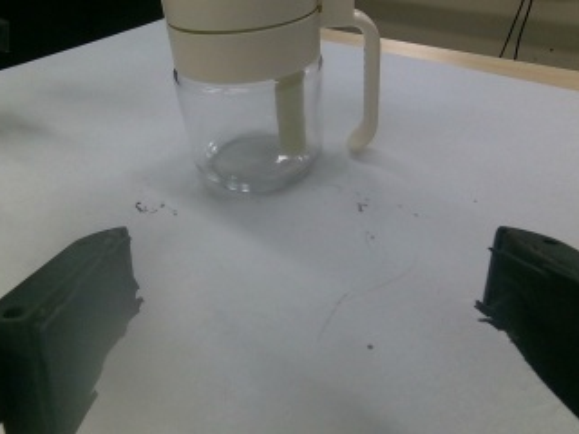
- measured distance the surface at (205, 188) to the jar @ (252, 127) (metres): 0.057
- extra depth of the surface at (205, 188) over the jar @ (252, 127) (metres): 0.036
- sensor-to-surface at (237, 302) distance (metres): 0.176
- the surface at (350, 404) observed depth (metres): 0.140
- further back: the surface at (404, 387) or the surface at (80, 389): surface at (404, 387)
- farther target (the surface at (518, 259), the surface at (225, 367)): surface at (225, 367)
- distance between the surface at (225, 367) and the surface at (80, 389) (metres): 0.092
